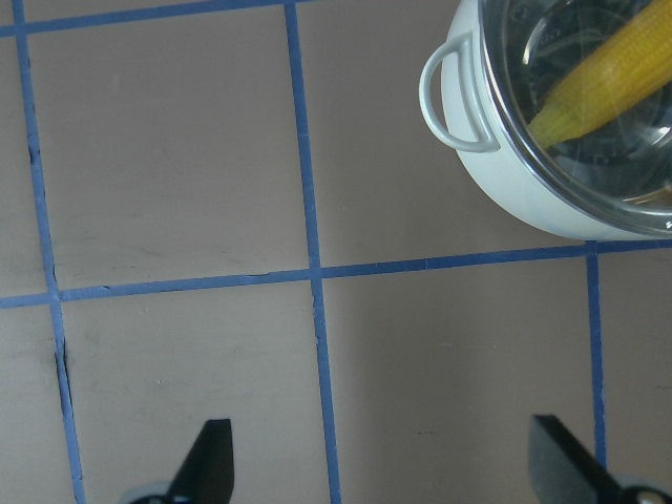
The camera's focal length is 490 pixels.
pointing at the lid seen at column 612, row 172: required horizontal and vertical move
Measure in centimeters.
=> 19.6 to the right, then 9.7 up
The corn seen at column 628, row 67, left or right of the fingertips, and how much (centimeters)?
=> 18.3 to the right
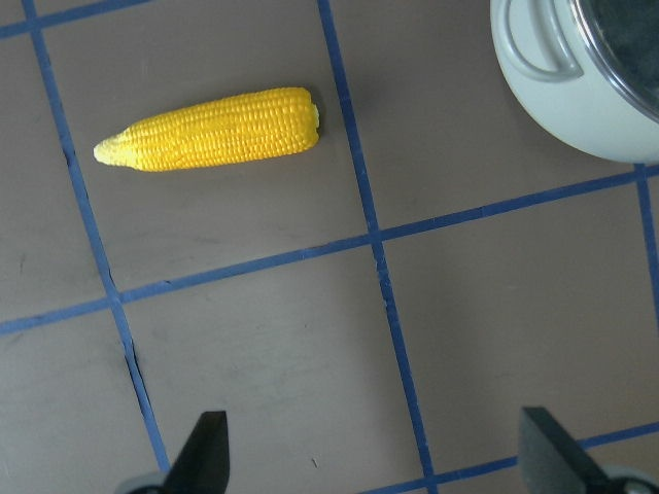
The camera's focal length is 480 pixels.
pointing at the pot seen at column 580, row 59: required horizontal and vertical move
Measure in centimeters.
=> 13.2 to the right, then 15.5 up
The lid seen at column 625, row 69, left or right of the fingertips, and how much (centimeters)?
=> 15.7 to the right
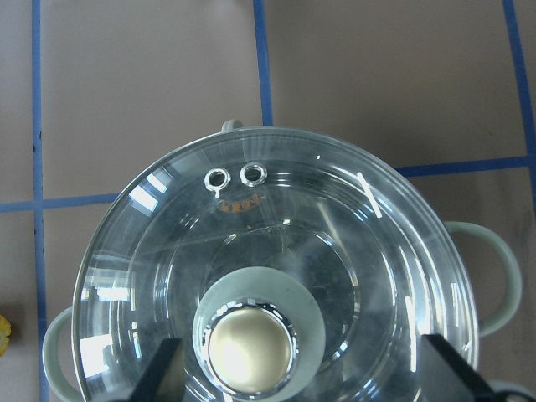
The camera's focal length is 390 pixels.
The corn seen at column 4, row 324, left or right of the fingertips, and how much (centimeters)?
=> 27.7 to the left
